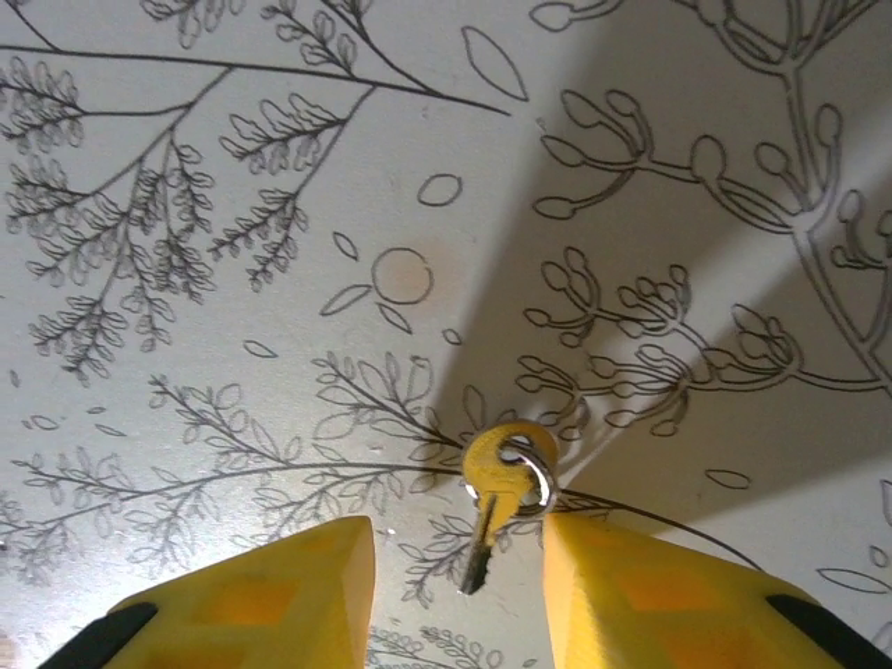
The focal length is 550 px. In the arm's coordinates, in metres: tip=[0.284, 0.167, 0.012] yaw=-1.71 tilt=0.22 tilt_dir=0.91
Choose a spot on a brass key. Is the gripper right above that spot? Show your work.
Brass key: at (501, 488)
Spot straight below the gripper: (459, 533)
Error right in the image ≈ 0.007 m
Error up in the image ≈ 0.012 m
Image right, in the arm's axes = (cos(yaw), sin(yaw)) = (cos(-1.71), sin(-1.71)) = (-0.139, -0.990)
Image up, in the arm's axes = (-sin(yaw), cos(yaw)) = (0.990, -0.139)
Move = error right × image right + error up × image up = 0.007 × (-0.139, -0.990) + 0.012 × (0.990, -0.139) = (0.011, -0.009) m
New position = tip + move = (0.284, 0.167) + (0.011, -0.009) = (0.295, 0.158) m
Distance to move = √(0.011² + (-0.009)²) = 0.014 m
Lined up (within 0.02 m)? 0.014 < 0.02, so yes
